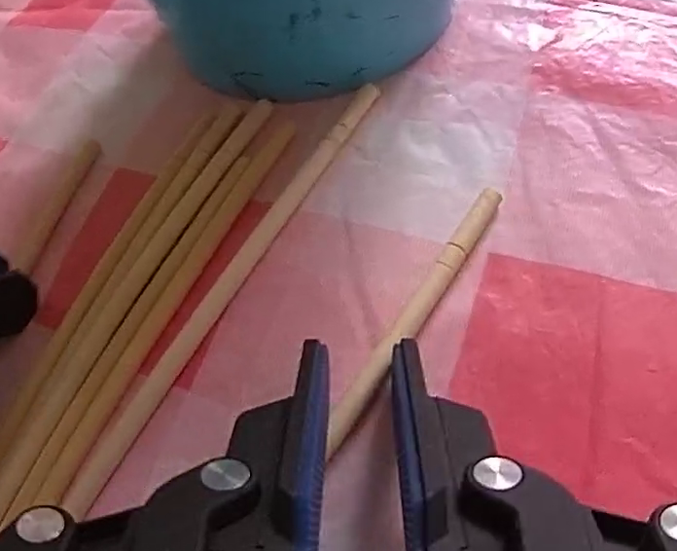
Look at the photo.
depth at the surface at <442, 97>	6.5 inches
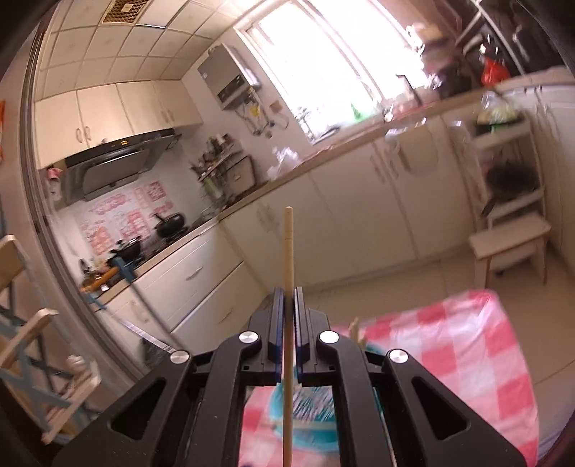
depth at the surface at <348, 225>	45.9 inches
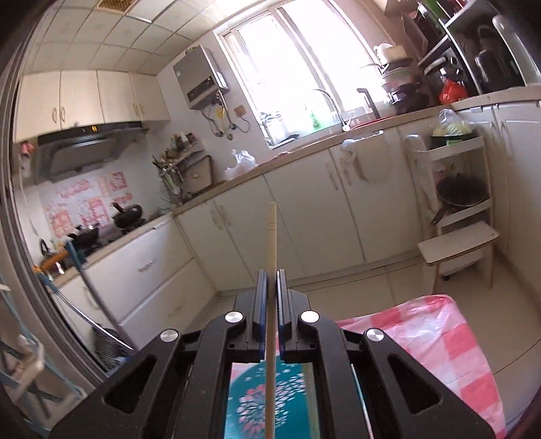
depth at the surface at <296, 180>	41.6 inches
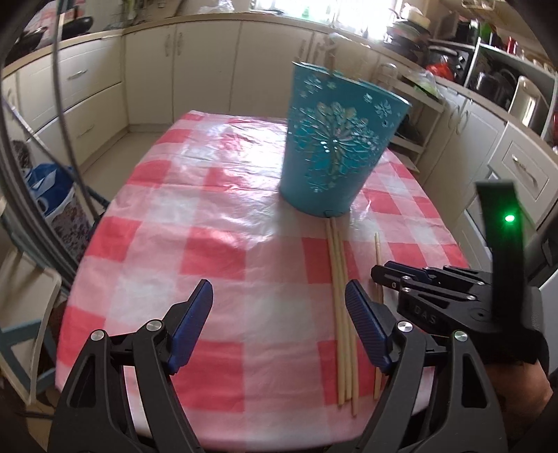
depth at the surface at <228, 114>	44.3 inches
